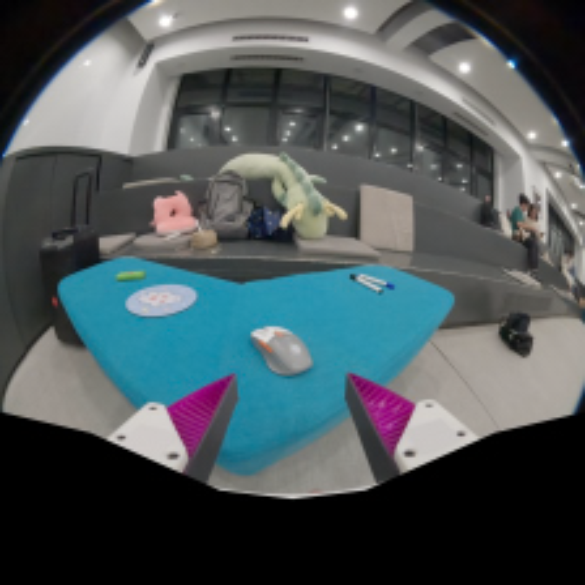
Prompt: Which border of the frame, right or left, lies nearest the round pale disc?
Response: Left.

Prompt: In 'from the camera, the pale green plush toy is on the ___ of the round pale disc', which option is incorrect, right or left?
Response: Left.

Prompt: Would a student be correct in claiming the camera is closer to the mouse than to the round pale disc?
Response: Yes.

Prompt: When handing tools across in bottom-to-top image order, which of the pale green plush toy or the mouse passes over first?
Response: The mouse.

